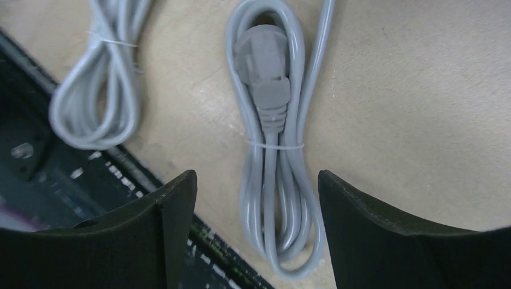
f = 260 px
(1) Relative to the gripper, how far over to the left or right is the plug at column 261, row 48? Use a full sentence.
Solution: To be in line with the plug, the fingertips should slide 0.2 cm right.
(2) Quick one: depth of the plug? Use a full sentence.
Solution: From the viewpoint of this photo, the plug is 13.0 cm away.
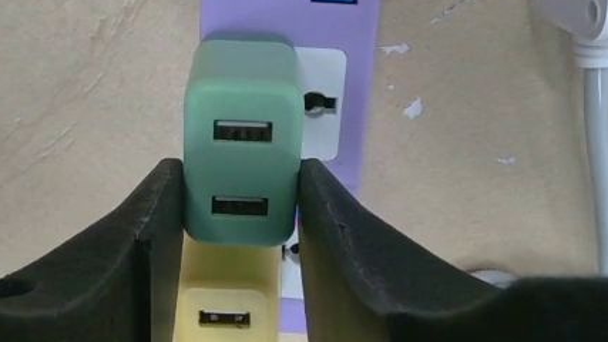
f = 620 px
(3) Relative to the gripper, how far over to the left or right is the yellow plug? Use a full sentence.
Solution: To be in line with the yellow plug, the fingertips should slide 0.4 cm left.
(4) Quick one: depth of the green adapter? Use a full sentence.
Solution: From the viewpoint of this photo, the green adapter is 13.1 cm away.
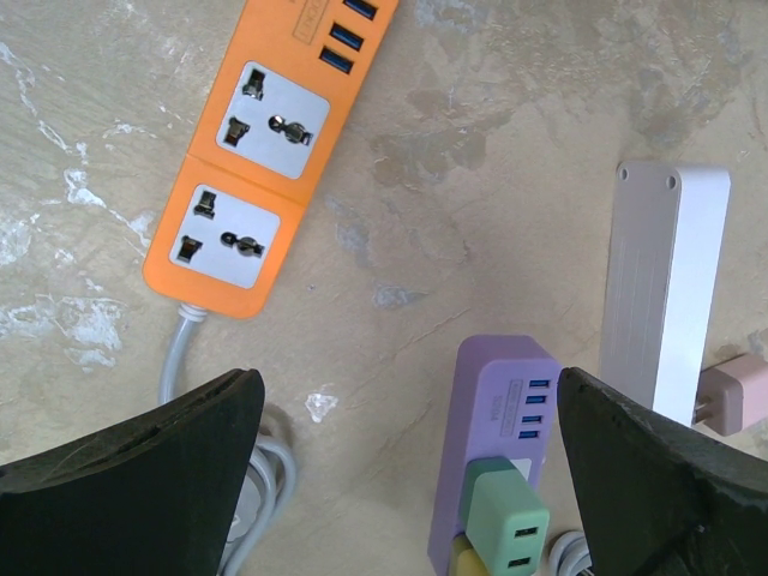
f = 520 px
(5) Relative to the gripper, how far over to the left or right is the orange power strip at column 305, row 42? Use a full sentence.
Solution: To be in line with the orange power strip at column 305, row 42, the fingertips should slide 4.0 cm left.
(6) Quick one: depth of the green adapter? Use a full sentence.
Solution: From the viewpoint of this photo, the green adapter is 23.9 cm away.
